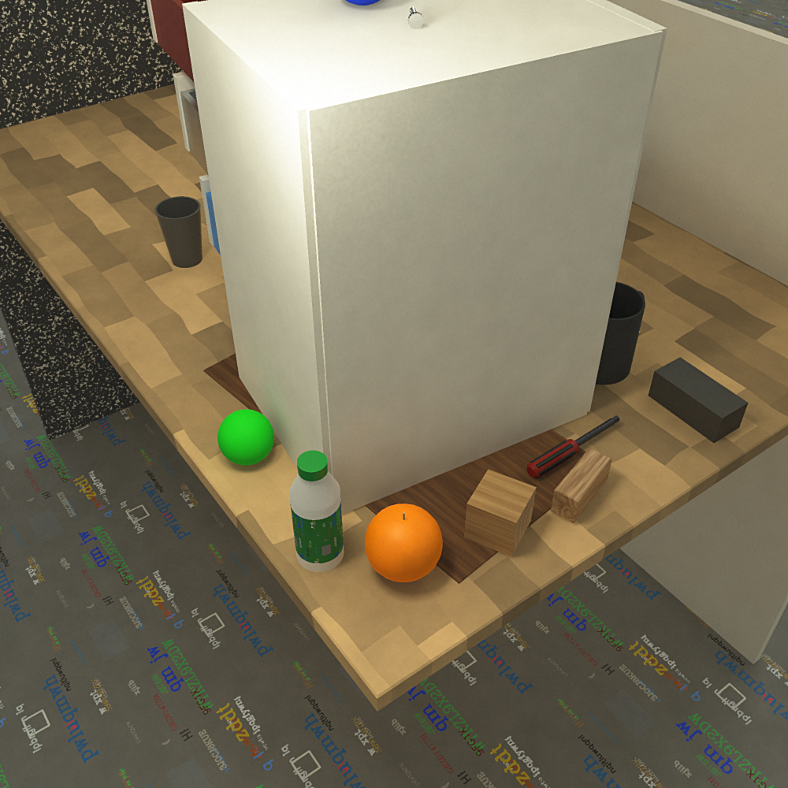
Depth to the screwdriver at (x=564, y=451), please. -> about 105.2 cm
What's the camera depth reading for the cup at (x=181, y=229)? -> about 132.6 cm
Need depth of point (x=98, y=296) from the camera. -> about 132.3 cm
